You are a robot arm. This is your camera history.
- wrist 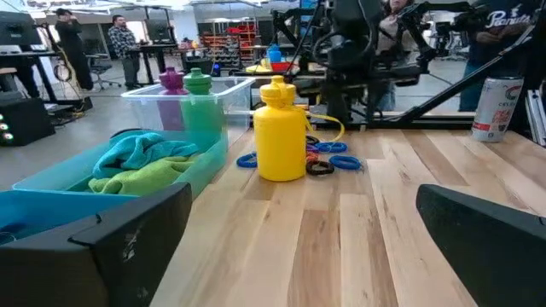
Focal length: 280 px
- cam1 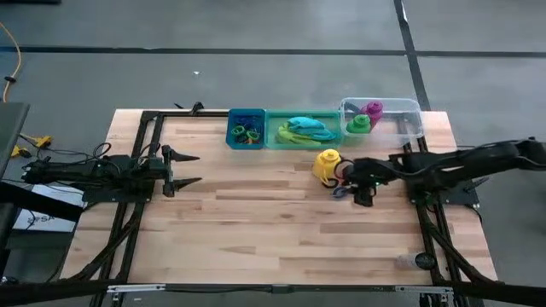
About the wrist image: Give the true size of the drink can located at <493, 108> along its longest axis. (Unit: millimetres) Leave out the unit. 146
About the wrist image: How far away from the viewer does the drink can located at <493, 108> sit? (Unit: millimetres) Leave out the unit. 622
